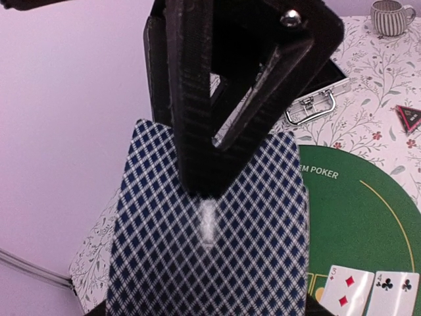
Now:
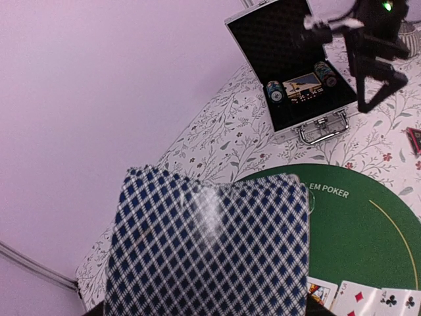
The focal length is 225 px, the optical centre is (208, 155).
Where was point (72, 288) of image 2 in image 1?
[67, 285]
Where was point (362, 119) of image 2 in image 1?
[349, 98]
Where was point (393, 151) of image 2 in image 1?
[382, 129]
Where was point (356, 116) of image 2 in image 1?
[343, 95]
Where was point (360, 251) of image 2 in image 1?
[353, 234]
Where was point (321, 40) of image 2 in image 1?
moved
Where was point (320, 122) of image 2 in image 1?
[305, 102]
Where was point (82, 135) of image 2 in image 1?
[65, 129]
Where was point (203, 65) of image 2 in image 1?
hidden
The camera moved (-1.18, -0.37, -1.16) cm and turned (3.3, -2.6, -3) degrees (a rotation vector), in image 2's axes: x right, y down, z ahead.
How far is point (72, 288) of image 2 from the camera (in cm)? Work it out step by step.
Same point in image 1: (67, 285)
Lens distortion: too large to triangulate
Depth ≈ 53.1 cm
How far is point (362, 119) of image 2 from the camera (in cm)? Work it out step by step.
Same point in image 1: (349, 98)
Lens distortion: too large to triangulate
Depth ≈ 37.5 cm
